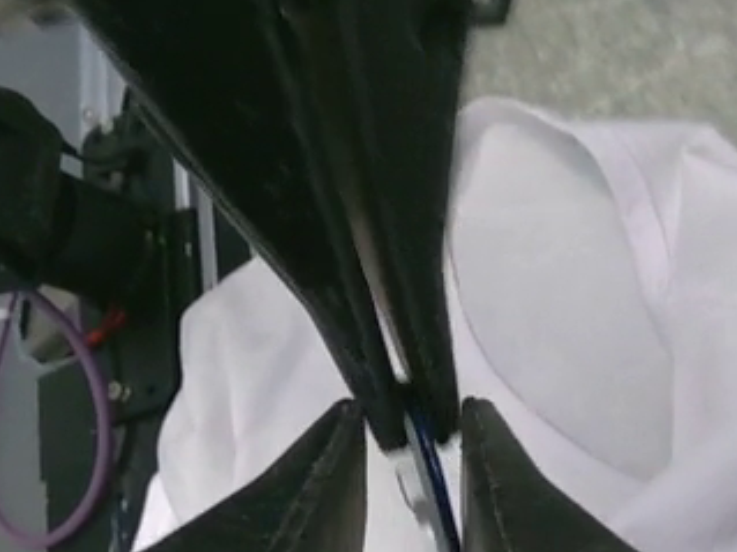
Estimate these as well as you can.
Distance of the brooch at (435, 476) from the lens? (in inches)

around 5.8 in

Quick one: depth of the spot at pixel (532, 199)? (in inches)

around 16.2 in

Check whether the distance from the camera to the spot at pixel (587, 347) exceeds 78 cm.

no

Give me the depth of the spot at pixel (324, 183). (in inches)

around 4.6 in

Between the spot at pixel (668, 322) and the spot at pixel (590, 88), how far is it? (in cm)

around 12.1 cm

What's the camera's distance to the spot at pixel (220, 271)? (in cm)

around 51.8 cm

